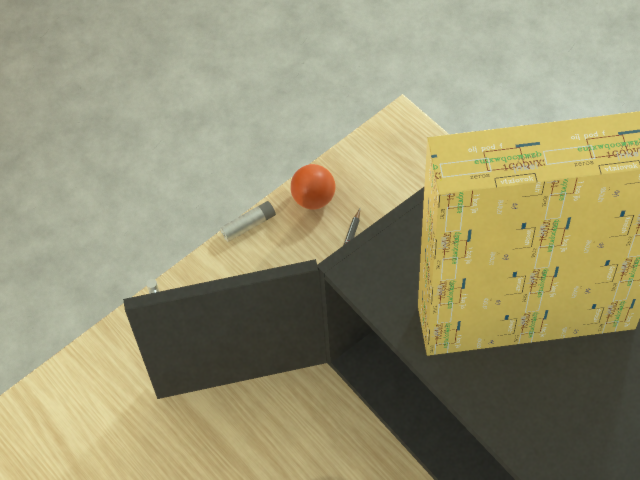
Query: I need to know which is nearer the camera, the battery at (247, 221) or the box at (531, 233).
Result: the box
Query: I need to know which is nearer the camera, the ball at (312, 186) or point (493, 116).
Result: the ball at (312, 186)
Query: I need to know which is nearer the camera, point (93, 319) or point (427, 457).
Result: point (427, 457)
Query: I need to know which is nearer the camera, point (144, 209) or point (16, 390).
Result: point (16, 390)
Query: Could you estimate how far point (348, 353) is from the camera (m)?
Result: around 1.52 meters
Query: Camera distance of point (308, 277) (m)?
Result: around 1.34 meters
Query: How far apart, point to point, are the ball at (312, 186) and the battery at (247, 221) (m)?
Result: around 0.09 meters
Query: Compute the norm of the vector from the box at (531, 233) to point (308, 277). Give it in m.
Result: around 0.31 meters
